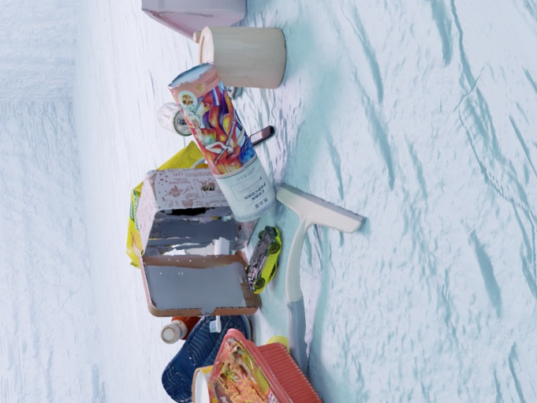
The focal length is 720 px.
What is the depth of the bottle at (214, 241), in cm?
131.8
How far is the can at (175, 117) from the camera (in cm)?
146.5
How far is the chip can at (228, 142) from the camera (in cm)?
99.2
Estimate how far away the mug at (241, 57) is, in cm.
102.3
